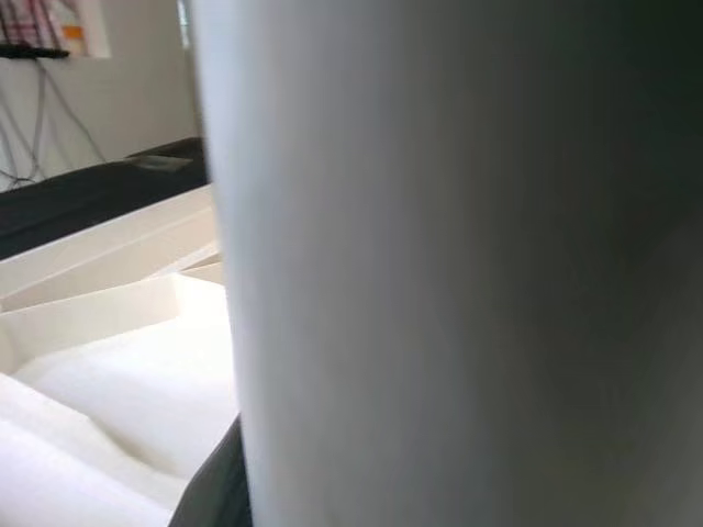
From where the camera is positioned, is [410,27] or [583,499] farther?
[583,499]

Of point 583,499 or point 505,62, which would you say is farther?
point 583,499

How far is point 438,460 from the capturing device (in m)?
0.076

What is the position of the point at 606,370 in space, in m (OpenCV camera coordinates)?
(0.040, 0.018, 0.070)

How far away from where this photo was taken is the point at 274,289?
0.074 meters

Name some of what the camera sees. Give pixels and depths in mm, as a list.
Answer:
- leg (461, 265): 64 mm

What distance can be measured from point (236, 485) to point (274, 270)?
44 millimetres

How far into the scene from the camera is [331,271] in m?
0.068

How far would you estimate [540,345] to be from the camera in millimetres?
68

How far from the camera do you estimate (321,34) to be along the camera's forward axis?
2.25 inches

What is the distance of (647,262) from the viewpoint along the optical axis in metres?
0.063

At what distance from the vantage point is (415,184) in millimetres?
61

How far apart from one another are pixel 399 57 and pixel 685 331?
0.194 ft

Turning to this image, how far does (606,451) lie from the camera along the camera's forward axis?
0.075m

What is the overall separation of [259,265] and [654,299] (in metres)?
0.060

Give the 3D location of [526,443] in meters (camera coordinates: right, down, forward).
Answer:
(0.029, 0.031, 0.074)
